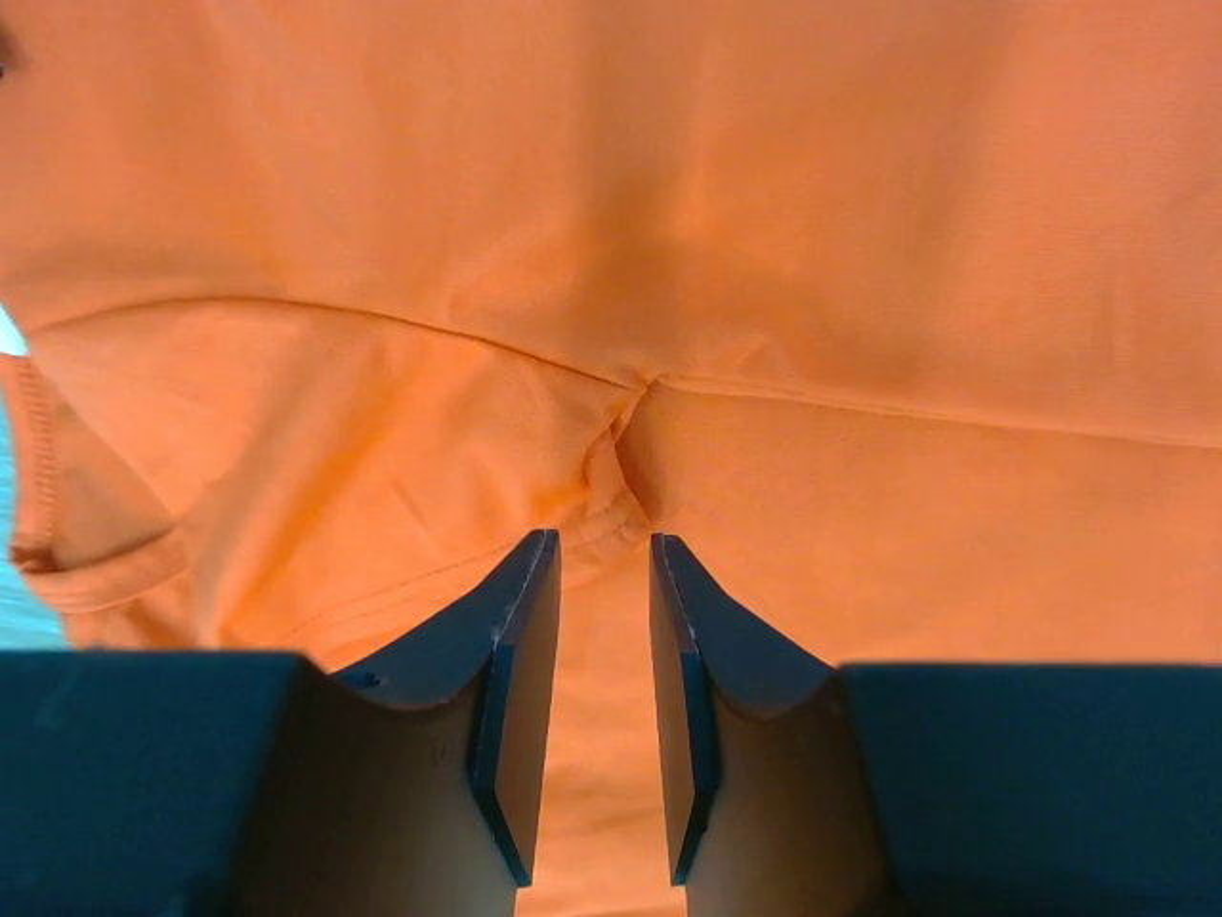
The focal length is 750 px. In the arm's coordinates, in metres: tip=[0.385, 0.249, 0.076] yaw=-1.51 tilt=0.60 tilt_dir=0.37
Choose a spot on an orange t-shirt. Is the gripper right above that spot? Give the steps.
Orange t-shirt: at (825, 291)
Where the gripper would land: (647, 460)
Offset right in the image ≈ 0.042 m
Offset up in the image ≈ 0.047 m
Image right, in the arm's axes = (cos(yaw), sin(yaw)) = (cos(-1.51), sin(-1.51)) = (0.061, -0.998)
Image up, in the arm's axes = (-sin(yaw), cos(yaw)) = (0.998, 0.061)
Move = offset right × image right + offset up × image up = 0.042 × (0.061, -0.998) + 0.047 × (0.998, 0.061) = (0.049, -0.039) m
Target = tip + move = (0.385, 0.249) + (0.049, -0.039) = (0.434, 0.210) m
Length of the move = √(0.049² + (-0.039)²) = 0.063 m
Lined up (within 0.02 m)? 0.063 ≥ 0.02, so no
